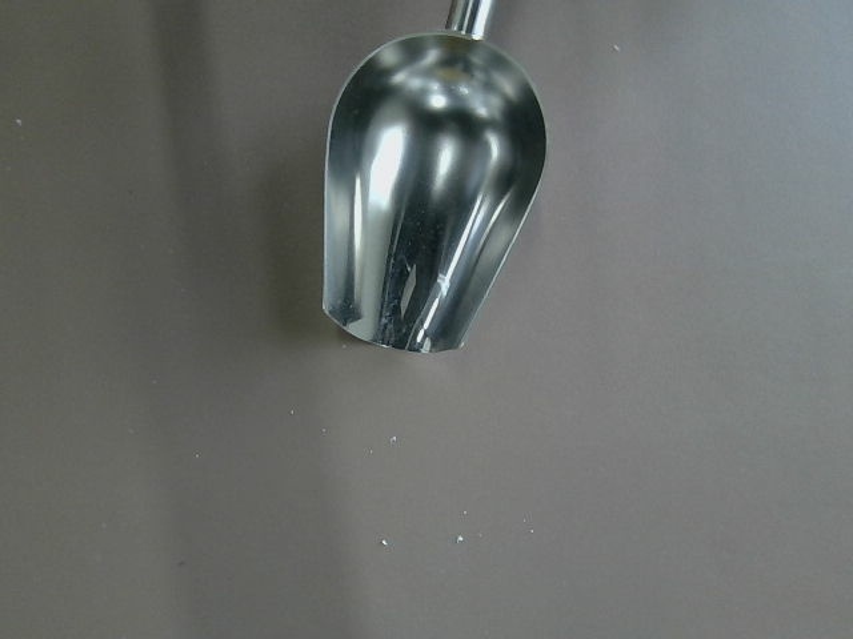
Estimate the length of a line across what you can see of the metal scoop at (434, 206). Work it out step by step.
True span ≈ 14.3 cm
Endpoints: (432, 352), (437, 32)
Apparent span = √((437 − 432)² + (352 − 32)²) = 320 px
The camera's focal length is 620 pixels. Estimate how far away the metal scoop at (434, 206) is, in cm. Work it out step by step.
Distance = focal length × true span ÷ apparent span = 620 × 14.3 ÷ 320 = 27.7 cm
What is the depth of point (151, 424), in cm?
31.4
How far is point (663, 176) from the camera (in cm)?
30.8
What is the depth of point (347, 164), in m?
0.276
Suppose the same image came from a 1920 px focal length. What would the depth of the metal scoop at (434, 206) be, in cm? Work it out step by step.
Distance = focal length × true span ÷ apparent span = 1920 × 14.3 ÷ 320 = 85.8 cm
